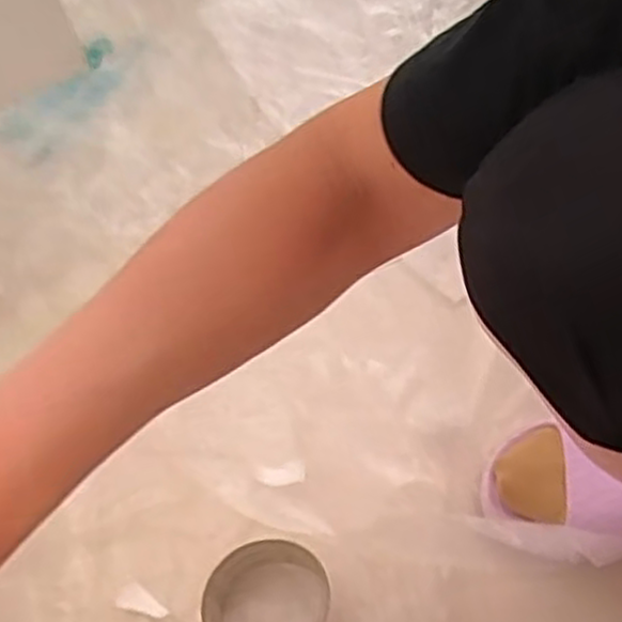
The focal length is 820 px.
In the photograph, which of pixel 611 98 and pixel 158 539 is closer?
pixel 611 98

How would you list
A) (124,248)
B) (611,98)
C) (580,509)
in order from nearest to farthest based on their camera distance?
(611,98) → (580,509) → (124,248)

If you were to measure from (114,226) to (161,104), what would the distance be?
0.420 feet

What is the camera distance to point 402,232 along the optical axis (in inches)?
14.80

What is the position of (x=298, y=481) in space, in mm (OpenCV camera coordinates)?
(-7, 116, 569)

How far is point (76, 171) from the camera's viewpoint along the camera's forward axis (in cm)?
71.8

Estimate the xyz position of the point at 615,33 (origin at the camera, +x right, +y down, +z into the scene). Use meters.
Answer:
(0.094, -0.086, 0.240)

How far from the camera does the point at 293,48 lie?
812mm

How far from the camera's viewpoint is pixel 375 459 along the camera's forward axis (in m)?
0.570

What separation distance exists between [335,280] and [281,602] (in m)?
0.273

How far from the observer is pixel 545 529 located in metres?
0.475

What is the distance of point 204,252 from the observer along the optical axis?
32.7 cm

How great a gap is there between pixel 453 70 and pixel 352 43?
57.1 centimetres

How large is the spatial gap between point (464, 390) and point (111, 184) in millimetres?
357

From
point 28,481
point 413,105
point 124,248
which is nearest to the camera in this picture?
point 28,481

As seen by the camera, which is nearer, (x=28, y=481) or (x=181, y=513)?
(x=28, y=481)

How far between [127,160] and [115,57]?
0.141 meters

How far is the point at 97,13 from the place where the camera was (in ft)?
2.771

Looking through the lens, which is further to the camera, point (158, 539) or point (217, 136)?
point (217, 136)

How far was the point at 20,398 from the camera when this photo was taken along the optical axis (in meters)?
0.287

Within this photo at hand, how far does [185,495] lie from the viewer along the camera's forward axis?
1.876 feet

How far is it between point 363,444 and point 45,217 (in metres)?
0.327

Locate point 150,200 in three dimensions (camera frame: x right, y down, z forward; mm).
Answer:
(-142, -100, 746)
